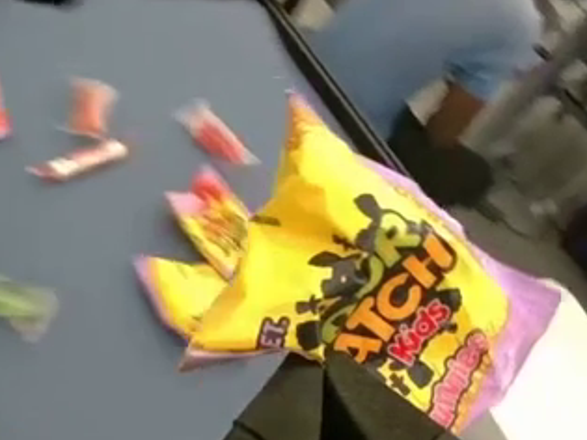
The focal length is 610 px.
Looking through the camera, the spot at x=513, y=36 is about 141.4 cm away.
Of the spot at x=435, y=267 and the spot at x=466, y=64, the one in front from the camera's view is the spot at x=435, y=267.
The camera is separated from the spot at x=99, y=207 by 42.8 cm.
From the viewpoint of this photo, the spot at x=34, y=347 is 34.2 cm away.
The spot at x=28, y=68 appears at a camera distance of 48.1 cm.
